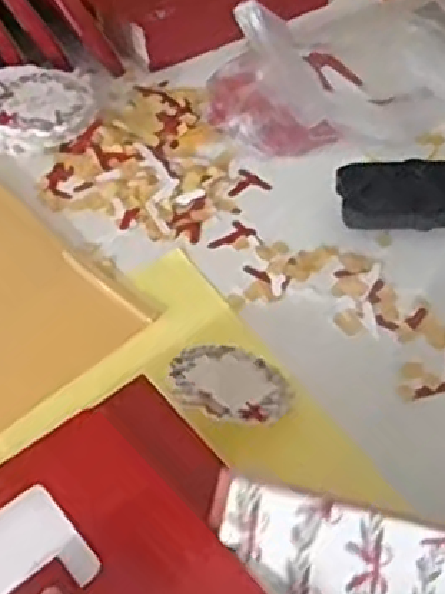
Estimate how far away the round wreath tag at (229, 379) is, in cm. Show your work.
Edges: (165, 374), (293, 396)
True span ≈ 7.0 cm
Apparent span = sqrt((293 - 165)^2 + (396 - 374)^2) = 130 px
Focal length ≈ 880 px
Distance from the camera = focal length * true span / apparent span = 880 * 7.0 / 130 = 47.4 cm
